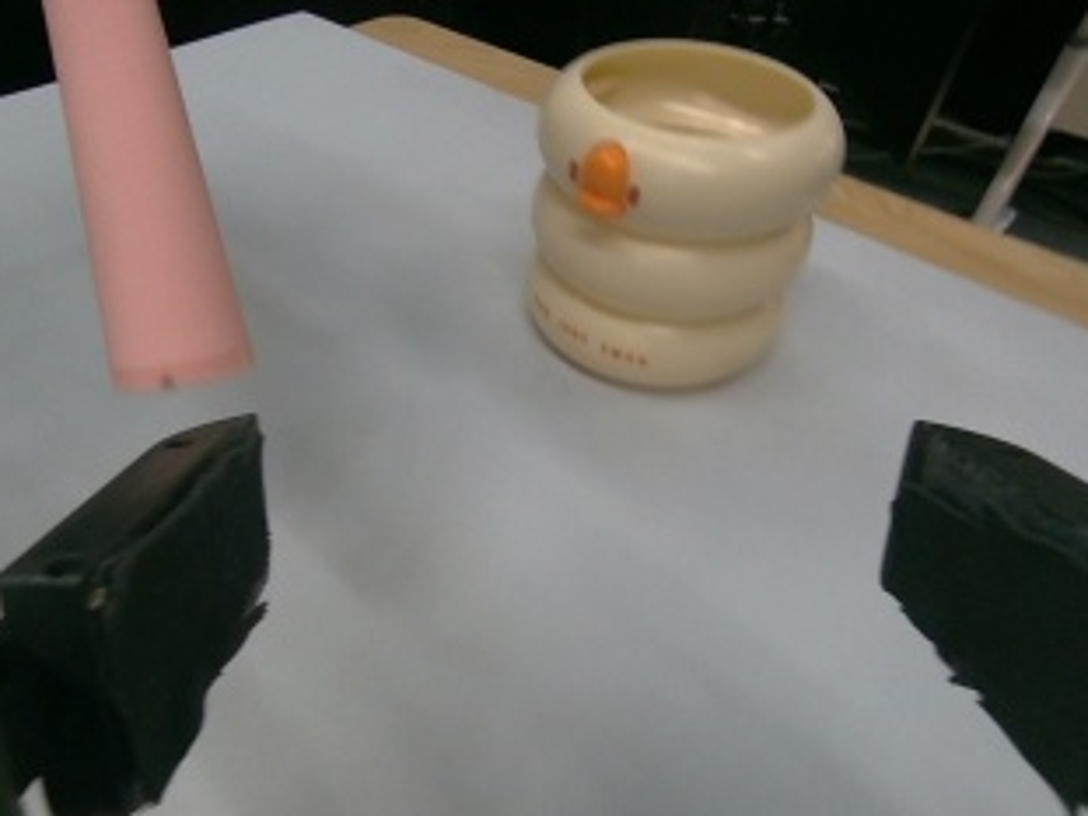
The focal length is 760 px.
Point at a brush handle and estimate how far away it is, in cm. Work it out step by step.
Position in the image: (145, 211)
Edge pixels: (80, 200), (204, 175)
Apparent size = √((204 − 80)² + (200 − 175)²) = 126 px
Real size ≈ 2.6 cm
Depth = focal length × real size / apparent size = 760 × 2.6 / 126 = 15.7 cm
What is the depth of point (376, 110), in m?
0.46
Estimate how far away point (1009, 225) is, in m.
1.60
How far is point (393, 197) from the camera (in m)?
0.39
